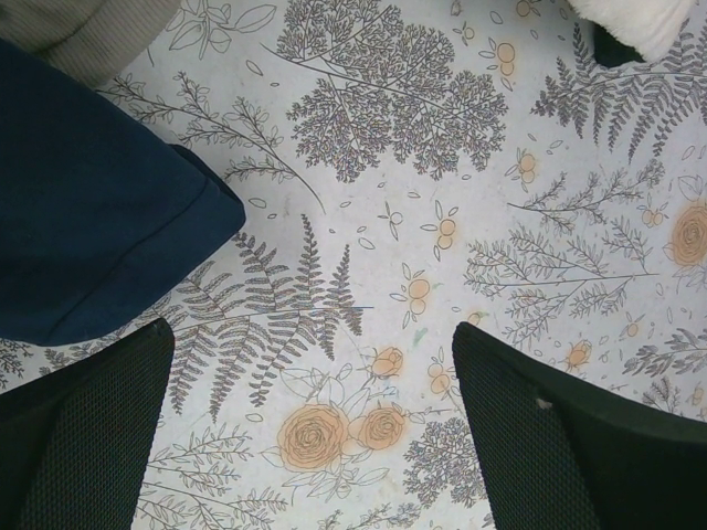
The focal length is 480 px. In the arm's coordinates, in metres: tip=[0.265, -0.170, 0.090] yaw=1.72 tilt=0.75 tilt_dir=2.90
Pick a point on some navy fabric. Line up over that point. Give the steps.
Navy fabric: pixel (38, 218)
Where the gripper would land: (257, 277)
Error right in the picture ≈ -0.087 m
Error up in the picture ≈ 0.032 m
Picture right, in the arm's axes = (cos(yaw), sin(yaw)) = (cos(1.72), sin(1.72)) = (-0.149, 0.989)
Picture up, in the arm's axes = (-sin(yaw), cos(yaw)) = (-0.989, -0.149)
Move = error right * picture right + error up * picture up = -0.087 * (-0.149, 0.989) + 0.032 * (-0.989, -0.149) = (-0.019, -0.091) m
Target = tip + move = (0.265, -0.170) + (-0.019, -0.091) = (0.246, -0.261) m
Distance to move = sqrt((-0.019)^2 + (-0.091)^2) = 0.093 m
Lined up before the move (within 0.02 m)? 0.093 >= 0.02, so no
